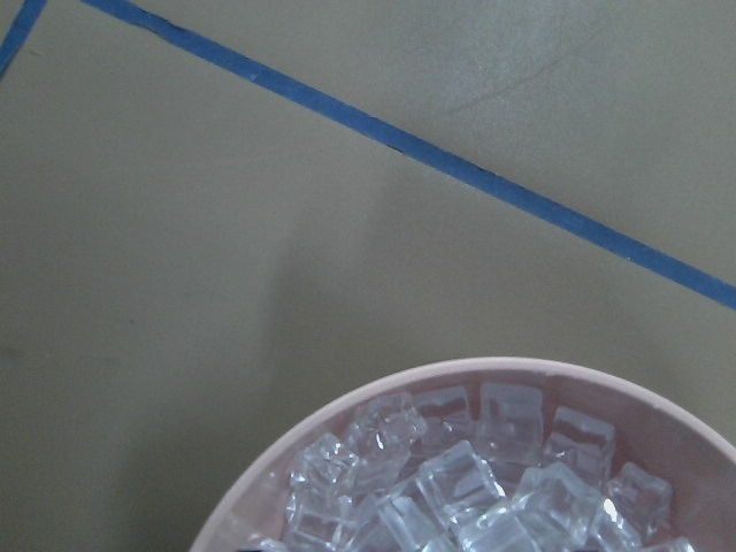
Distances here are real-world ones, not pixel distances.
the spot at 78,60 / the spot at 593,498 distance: 0.300 meters
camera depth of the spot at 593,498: 0.197 meters
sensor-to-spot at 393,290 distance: 0.253 meters
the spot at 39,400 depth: 0.253 meters
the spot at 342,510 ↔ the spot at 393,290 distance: 0.099 meters
